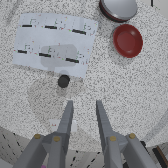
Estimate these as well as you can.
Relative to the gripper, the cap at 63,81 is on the left.
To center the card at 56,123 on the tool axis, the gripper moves 8.8 cm to the left and 14.1 cm down.
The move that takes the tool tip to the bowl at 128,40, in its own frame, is 10.2 cm to the right, 9.6 cm up and 11.6 cm forward.
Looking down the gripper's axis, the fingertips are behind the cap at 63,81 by 9.2 cm.
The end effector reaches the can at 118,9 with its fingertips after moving 6.9 cm to the right, 15.7 cm up and 8.4 cm forward.
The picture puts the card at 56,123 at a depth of 26.7 cm.
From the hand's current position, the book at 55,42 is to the left.
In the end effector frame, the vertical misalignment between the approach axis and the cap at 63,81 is 0.2 cm up.
